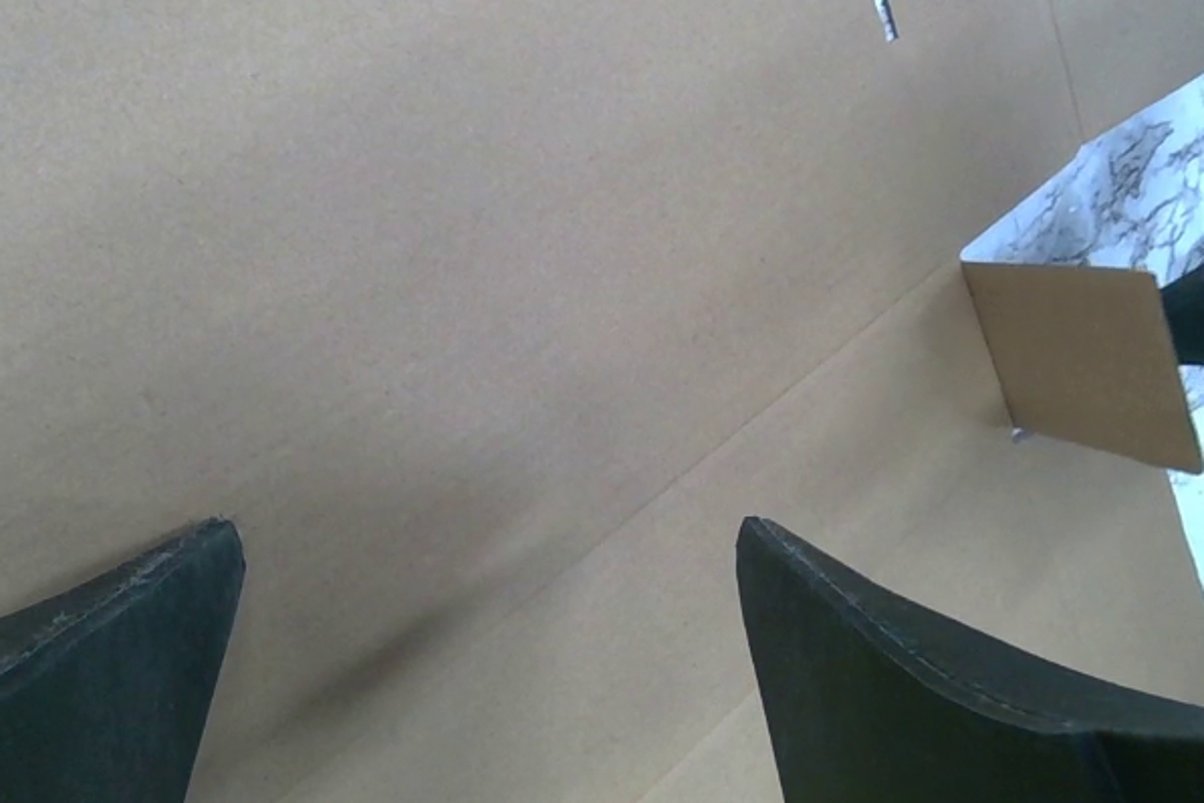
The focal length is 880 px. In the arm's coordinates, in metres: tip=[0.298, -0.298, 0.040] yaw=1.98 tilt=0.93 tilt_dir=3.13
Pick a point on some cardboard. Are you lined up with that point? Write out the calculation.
Cardboard: pixel (1073, 317)
Spot straight below the gripper: (426, 518)
Error right in the picture ~ 0.164 m
Error up in the picture ~ 0.043 m
Picture right, in the arm's axes = (cos(yaw), sin(yaw)) = (cos(1.98), sin(1.98)) = (-0.398, 0.917)
Picture up, in the arm's axes = (-sin(yaw), cos(yaw)) = (-0.917, -0.398)
Move = error right * picture right + error up * picture up = 0.164 * (-0.398, 0.917) + 0.043 * (-0.917, -0.398) = (-0.105, 0.133) m
New position = tip + move = (0.298, -0.298) + (-0.105, 0.133) = (0.193, -0.165) m
Distance to move = sqrt((-0.105)**2 + 0.133**2) = 0.169 m
Lined up (within 0.02 m)? 0.169 >= 0.02, so no
